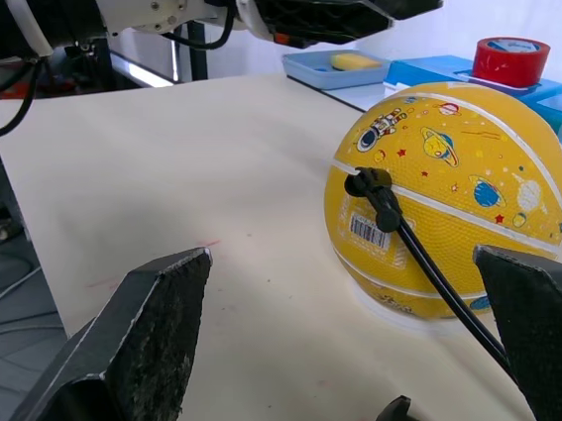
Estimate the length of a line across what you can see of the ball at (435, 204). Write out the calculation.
Real size ~ 15.5 cm
Edge pixels: (350, 273), (541, 119)
Size in the image = sqrt((541 - 350)**2 + (273 - 119)**2) = 245 px
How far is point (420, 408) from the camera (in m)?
0.244
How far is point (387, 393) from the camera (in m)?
0.250
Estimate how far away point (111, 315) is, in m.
0.064
